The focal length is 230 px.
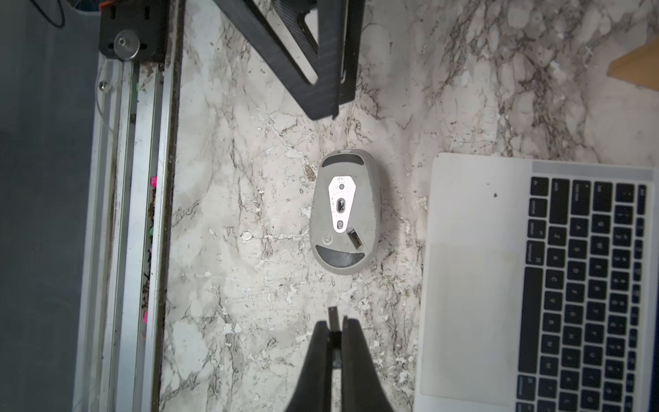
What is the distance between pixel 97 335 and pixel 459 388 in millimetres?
387

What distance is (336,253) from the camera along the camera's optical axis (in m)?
0.201

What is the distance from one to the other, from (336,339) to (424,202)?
18.0 centimetres

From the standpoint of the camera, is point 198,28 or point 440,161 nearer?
point 440,161

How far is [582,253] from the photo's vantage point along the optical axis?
215 millimetres

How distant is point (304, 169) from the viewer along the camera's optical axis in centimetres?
24.4

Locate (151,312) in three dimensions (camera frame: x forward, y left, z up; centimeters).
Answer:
(25.3, 19.8, -11.0)

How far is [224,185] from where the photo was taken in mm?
253

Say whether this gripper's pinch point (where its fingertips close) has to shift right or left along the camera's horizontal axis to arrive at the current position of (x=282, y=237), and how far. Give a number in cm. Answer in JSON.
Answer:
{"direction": "left", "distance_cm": 5.7}

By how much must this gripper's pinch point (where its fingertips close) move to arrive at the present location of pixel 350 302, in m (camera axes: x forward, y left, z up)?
(0.144, -0.015, -0.043)

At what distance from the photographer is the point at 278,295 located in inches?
9.63

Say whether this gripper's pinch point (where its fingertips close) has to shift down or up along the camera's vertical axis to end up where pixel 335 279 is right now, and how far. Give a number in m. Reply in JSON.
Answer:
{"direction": "down", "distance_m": 0.022}

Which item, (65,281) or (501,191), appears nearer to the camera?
(501,191)

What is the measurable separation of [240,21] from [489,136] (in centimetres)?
23.9

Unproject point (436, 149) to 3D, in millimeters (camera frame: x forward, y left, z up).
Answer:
(234, -107, 52)

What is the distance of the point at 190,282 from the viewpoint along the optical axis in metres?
0.254

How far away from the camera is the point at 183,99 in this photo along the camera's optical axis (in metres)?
0.259

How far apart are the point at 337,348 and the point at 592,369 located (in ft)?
0.937

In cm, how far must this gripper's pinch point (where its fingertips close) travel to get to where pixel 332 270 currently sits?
11.2

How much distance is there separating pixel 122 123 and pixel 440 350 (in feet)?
1.340

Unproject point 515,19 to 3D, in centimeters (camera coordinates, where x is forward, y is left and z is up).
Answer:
(23.0, -18.4, 17.3)

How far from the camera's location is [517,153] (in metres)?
0.228

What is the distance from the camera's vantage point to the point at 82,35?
261 millimetres

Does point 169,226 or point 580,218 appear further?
point 169,226

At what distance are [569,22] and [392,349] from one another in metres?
0.349
